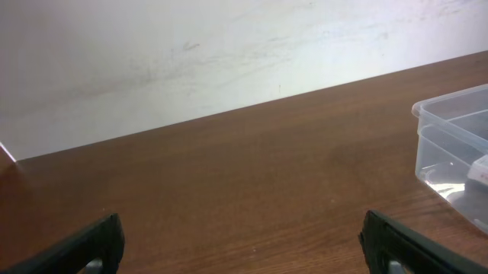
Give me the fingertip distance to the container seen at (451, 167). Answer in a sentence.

That's about 278 mm.

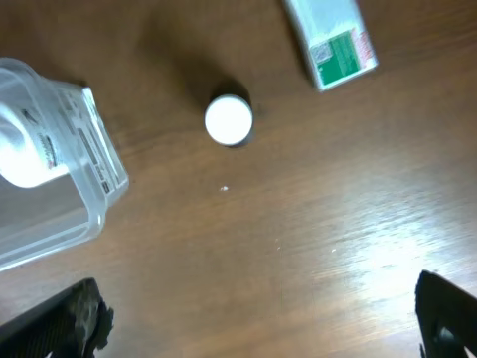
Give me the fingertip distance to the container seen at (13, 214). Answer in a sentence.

That's about 340 mm.

